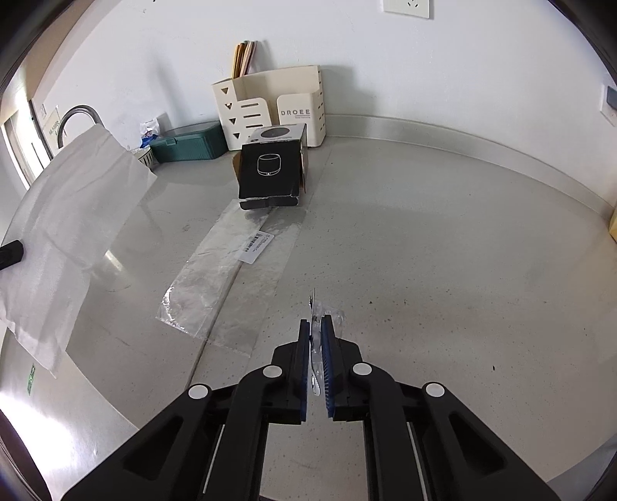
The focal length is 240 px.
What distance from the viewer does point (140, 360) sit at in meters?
0.192

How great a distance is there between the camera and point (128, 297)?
0.810 ft

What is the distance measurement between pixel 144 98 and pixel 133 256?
1.780 ft

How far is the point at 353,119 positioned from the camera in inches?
16.74

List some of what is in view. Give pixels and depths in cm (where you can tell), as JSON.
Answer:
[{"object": "clear plastic sleeve", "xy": [231, 269]}, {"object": "spent foil blister pack", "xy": [316, 308]}, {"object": "grey countertop", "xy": [443, 250], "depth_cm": 24.8}]

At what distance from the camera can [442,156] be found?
0.394 metres

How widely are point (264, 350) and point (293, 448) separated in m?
0.090

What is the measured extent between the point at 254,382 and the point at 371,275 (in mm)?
185

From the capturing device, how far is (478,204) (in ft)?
0.972

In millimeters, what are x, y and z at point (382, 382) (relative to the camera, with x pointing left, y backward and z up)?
(-24, -71, -39)

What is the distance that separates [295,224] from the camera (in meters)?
0.293

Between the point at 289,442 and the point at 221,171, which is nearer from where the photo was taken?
the point at 289,442

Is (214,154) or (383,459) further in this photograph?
(214,154)

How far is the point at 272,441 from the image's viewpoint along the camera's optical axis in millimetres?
147

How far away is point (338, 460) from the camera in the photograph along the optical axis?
13.4 cm

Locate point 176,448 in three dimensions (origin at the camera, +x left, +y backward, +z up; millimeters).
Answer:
(35, -41, -48)

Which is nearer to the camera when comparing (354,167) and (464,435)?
(464,435)

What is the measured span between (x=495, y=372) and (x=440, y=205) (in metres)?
0.235
